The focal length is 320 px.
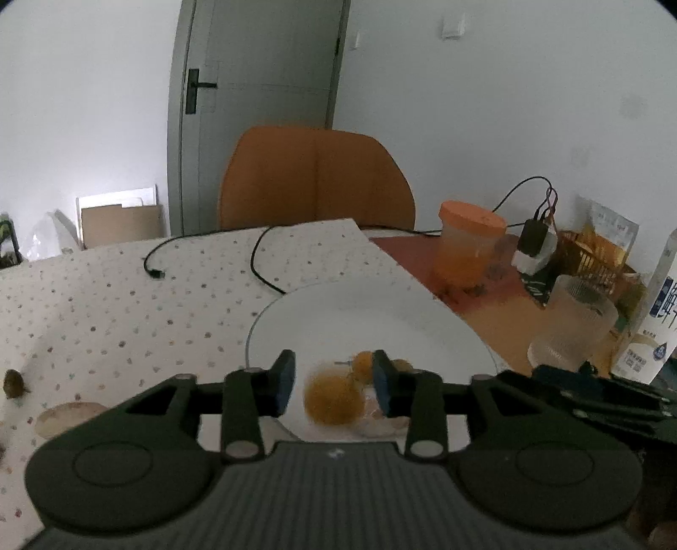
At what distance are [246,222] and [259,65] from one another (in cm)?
115.8

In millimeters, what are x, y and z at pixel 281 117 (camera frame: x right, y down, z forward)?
(-282, -849, 1441)

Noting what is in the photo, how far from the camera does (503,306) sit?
0.403m

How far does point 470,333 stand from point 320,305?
144 mm

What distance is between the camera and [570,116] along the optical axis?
0.529 m

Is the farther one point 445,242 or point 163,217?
point 163,217

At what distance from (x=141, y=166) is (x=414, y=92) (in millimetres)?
1277

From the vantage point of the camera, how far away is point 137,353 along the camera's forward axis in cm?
23.8

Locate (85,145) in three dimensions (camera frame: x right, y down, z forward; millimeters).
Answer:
(-1208, -662, 1047)

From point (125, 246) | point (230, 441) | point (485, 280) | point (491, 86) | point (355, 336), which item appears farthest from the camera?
point (491, 86)

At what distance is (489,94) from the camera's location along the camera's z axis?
73.1cm

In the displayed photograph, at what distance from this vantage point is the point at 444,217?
40.2 cm

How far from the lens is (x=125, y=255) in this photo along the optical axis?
1.223 ft

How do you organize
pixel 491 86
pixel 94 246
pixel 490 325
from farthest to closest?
pixel 94 246, pixel 491 86, pixel 490 325

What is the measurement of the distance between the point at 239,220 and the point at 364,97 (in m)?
1.059

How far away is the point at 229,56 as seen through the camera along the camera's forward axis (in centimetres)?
115.4

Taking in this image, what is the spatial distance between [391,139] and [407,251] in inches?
34.06

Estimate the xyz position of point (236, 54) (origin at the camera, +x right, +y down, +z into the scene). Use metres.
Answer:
(-0.480, -1.096, 1.162)

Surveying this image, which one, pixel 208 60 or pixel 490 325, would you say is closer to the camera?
pixel 490 325

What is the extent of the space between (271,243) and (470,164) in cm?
72.8

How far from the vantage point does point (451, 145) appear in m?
0.918

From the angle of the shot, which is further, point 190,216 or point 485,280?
point 190,216

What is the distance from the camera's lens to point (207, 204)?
4.916 feet
